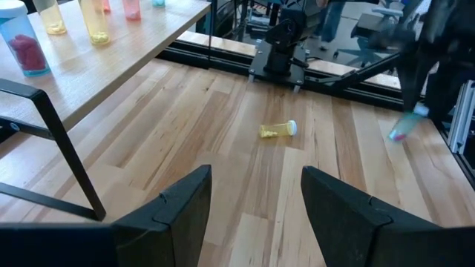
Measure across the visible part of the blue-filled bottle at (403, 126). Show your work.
Real size ≈ 7.9 cm
Opposite edges: (391, 139), (424, 106)
Size in the image = √((424 − 391)² + (139 − 106)²) = 47 px
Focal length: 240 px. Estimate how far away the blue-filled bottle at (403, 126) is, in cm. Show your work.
Distance = focal length × real size ÷ size in the image = 240 × 7.9 ÷ 47 = 40.3 cm
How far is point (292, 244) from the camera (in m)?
0.284
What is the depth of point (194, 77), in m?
0.527
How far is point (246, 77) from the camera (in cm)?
55.3
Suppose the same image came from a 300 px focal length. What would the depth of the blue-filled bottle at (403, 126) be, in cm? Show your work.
Distance = focal length × real size ÷ size in the image = 300 × 7.9 ÷ 47 = 50.4 cm
